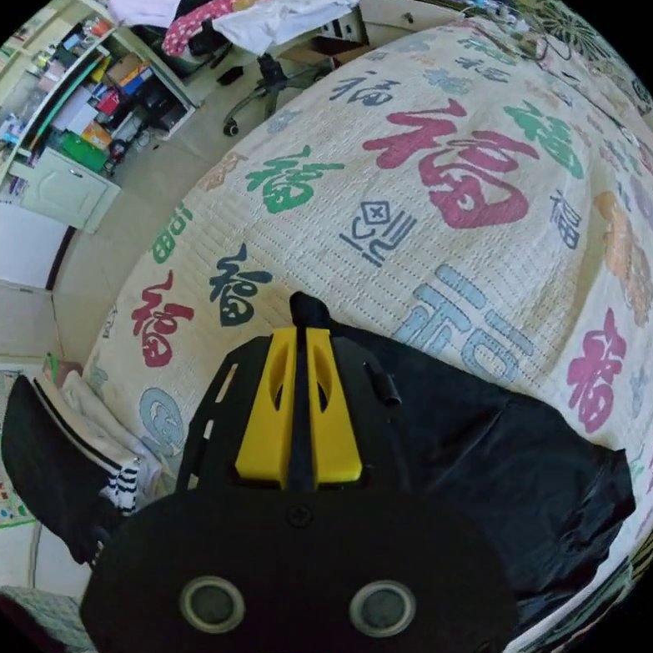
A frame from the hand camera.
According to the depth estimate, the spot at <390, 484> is 0.054 m from the camera.
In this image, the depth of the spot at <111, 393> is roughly 0.246 m.
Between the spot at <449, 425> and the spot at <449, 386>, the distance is 0.033 m.
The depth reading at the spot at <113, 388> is 0.247 m.
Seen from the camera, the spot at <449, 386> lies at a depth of 0.173 m.
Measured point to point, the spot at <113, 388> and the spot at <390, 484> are 0.385 m apart.
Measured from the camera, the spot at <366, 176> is 0.220 m away.
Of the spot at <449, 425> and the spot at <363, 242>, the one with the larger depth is the spot at <363, 242>.
